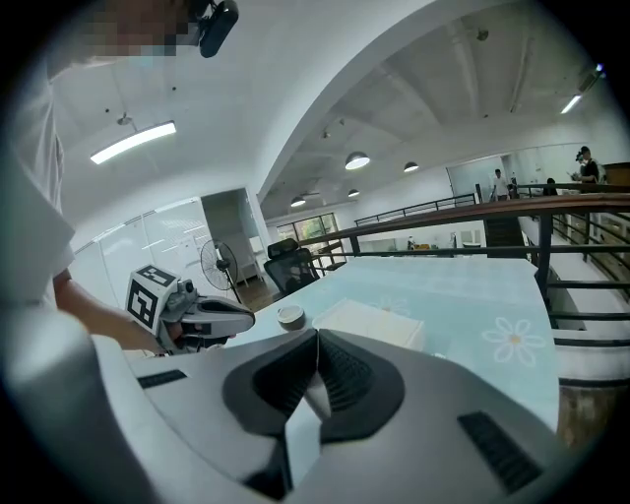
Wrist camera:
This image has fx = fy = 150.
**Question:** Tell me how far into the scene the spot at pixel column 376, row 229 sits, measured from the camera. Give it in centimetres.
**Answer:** roughly 105.5 centimetres

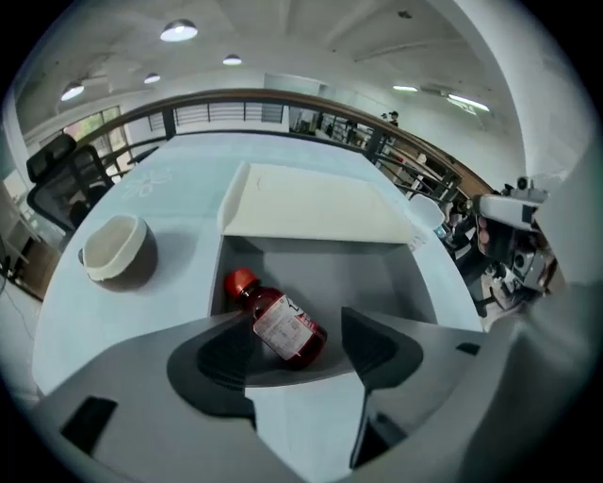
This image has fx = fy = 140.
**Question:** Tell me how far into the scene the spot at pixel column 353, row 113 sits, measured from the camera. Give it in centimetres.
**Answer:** roughly 62.4 centimetres

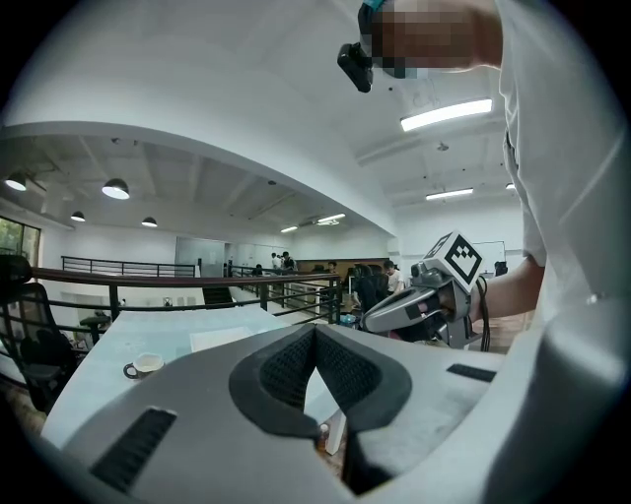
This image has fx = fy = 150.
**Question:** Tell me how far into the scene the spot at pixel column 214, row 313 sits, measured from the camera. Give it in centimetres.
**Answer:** roughly 90.0 centimetres

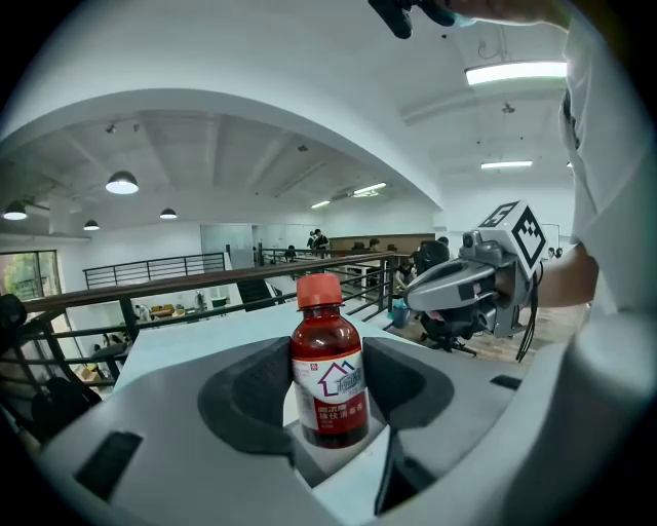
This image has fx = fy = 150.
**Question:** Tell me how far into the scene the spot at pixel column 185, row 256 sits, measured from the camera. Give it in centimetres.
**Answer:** roughly 458.7 centimetres

